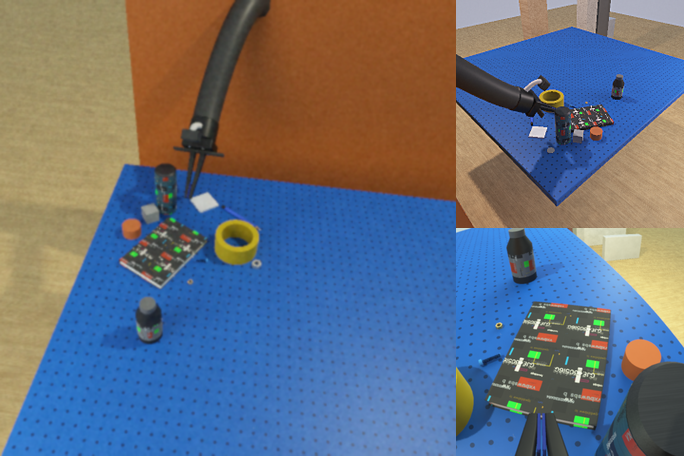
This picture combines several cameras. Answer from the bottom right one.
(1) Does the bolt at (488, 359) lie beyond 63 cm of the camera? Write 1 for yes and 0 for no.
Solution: 0
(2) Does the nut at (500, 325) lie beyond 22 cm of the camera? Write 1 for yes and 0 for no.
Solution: 1
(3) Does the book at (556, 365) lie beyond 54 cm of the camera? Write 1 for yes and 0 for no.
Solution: 0
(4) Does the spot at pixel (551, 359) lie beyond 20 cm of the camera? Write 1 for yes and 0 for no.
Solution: 1
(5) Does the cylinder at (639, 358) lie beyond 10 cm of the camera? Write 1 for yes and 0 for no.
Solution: 1
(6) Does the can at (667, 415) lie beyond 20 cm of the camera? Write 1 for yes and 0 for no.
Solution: 0
